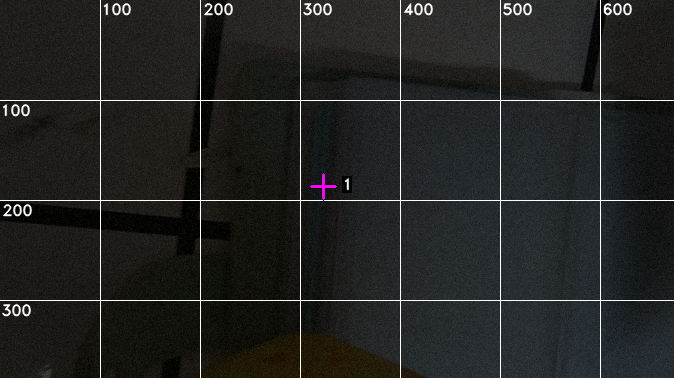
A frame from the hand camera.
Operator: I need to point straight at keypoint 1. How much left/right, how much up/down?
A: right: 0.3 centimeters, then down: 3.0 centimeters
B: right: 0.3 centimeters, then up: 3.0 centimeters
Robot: B: right: 0.3 centimeters, then up: 3.0 centimeters
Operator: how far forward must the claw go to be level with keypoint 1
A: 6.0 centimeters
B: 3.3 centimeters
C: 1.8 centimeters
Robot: C: 1.8 centimeters
